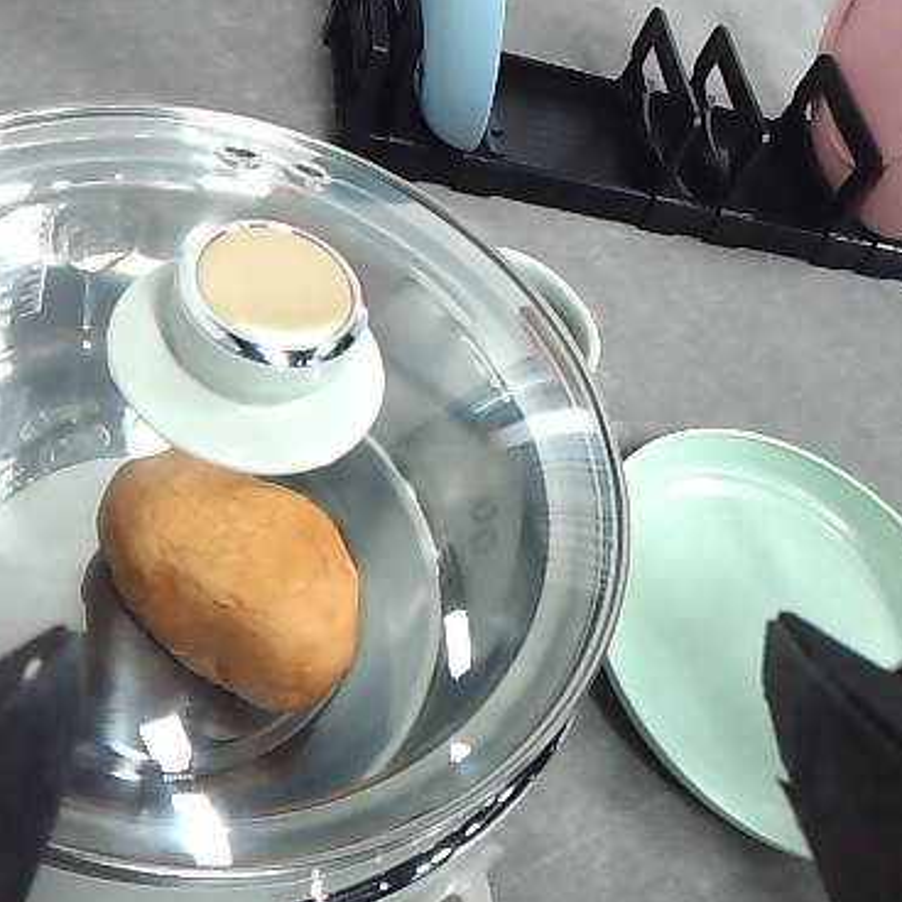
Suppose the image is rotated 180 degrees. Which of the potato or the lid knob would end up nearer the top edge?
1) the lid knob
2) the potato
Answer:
2
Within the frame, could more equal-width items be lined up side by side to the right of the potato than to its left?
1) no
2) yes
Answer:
2
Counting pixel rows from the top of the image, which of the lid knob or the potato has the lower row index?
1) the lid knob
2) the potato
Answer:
1
